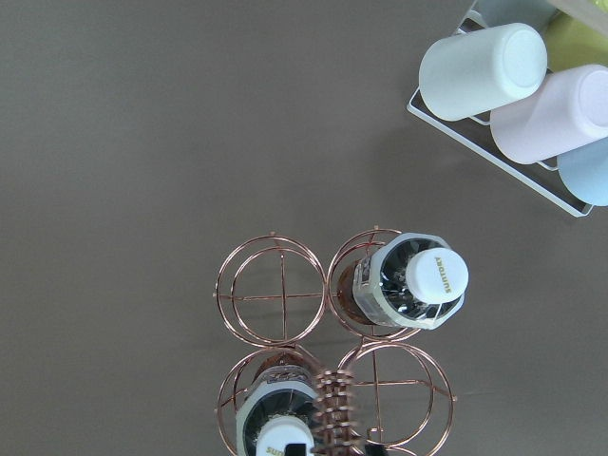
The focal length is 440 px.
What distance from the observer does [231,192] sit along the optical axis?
0.499 meters

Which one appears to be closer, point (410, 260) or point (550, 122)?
point (410, 260)

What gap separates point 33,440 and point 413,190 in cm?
50.2

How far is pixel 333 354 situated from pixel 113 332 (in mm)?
245

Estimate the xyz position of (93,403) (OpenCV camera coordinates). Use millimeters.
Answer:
(-232, 190, 484)

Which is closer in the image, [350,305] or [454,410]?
[350,305]

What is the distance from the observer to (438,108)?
16.11 inches

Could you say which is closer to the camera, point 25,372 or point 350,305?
point 350,305

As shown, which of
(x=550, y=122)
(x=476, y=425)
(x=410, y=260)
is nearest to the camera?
(x=410, y=260)

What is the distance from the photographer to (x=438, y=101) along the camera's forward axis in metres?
0.400

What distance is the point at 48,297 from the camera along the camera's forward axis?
493mm

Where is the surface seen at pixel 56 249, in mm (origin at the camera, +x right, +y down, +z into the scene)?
(-279, 21, 496)

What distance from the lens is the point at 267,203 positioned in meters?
0.497

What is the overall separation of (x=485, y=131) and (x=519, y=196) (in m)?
0.081

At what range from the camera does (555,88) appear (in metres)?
0.349

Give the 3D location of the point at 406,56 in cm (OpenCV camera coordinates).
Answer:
(11.6, -20.0, 50.6)

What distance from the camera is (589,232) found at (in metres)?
0.490

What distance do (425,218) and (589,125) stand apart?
0.188 meters

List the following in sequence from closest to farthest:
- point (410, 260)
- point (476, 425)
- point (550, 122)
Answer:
1. point (410, 260)
2. point (550, 122)
3. point (476, 425)

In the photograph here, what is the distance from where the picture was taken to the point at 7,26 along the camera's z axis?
0.515 metres

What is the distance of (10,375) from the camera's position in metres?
0.487

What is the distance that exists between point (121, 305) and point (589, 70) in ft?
1.625

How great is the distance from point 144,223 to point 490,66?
379mm
